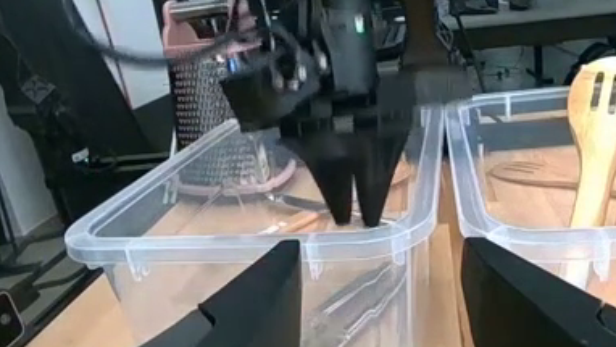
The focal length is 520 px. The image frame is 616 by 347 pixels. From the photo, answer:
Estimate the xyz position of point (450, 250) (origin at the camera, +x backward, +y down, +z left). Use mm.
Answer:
(-485, 73, -134)

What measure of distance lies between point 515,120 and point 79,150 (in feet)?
2.554

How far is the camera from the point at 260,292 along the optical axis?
80 millimetres

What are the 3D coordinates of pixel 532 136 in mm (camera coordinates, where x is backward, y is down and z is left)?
(-422, -31, -186)

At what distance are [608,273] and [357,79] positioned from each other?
0.587ft

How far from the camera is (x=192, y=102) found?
70.9 centimetres

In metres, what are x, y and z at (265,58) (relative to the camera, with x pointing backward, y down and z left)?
(-0.301, -0.066, 0.024)

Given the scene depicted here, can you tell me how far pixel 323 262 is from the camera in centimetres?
22.9

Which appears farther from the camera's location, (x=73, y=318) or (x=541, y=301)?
(x=73, y=318)

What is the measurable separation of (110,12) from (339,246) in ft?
14.625

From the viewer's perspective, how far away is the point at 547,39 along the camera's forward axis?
3.708 ft

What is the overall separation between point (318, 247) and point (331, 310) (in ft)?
0.145

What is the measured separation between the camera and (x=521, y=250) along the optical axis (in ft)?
0.654

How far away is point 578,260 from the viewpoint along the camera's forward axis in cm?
19.7

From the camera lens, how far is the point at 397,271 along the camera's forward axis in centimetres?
22.8

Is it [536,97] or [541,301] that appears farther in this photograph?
[536,97]

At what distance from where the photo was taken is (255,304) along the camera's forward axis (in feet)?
0.250

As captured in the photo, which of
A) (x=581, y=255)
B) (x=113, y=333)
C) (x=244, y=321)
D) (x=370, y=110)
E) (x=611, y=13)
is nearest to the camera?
(x=244, y=321)

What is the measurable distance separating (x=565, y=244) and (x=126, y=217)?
226 mm

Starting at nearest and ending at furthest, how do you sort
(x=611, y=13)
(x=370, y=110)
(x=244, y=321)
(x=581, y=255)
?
(x=244, y=321)
(x=581, y=255)
(x=370, y=110)
(x=611, y=13)

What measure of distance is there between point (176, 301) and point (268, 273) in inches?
6.94

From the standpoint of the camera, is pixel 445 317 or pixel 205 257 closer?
pixel 205 257

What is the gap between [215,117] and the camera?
699mm
